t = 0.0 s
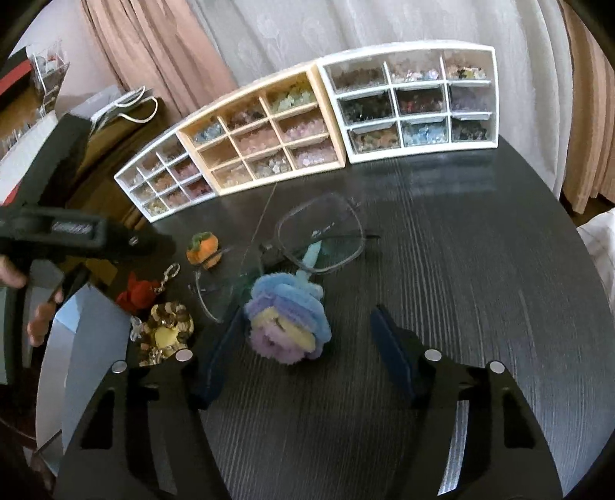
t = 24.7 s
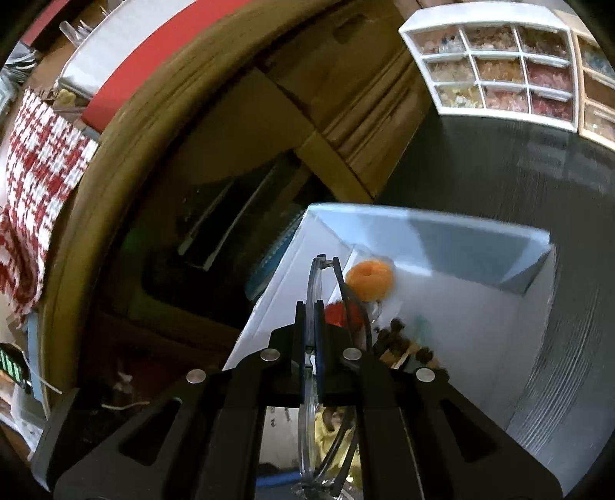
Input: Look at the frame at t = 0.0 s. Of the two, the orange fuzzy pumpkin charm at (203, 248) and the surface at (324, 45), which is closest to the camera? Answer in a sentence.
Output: The orange fuzzy pumpkin charm at (203, 248) is closer.
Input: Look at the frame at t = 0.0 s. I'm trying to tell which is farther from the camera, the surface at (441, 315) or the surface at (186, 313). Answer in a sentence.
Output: The surface at (186, 313), it's more distant.
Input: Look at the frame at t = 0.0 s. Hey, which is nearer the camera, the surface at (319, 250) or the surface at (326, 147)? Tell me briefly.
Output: Closer: the surface at (319, 250)
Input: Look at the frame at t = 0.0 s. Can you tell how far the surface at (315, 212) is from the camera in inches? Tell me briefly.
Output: About 8.3 inches from the camera.
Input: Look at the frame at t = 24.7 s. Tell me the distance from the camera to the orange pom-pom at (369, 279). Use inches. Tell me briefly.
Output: Approximately 6.3 inches.
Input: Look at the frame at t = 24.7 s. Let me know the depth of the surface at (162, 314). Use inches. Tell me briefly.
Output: 10.6 inches or so.
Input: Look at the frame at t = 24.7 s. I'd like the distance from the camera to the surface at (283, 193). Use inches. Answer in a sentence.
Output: Its depth is about 13.5 inches.
